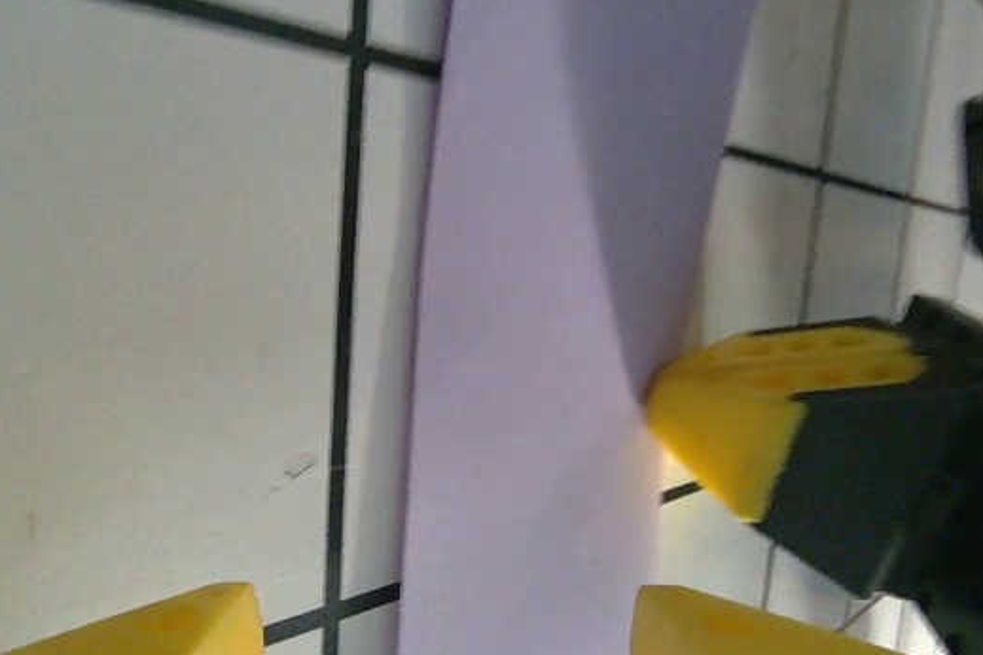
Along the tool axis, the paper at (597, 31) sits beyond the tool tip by 11.0 cm.
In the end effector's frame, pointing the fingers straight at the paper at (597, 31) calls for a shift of 3.4 cm right and 6.2 cm up.
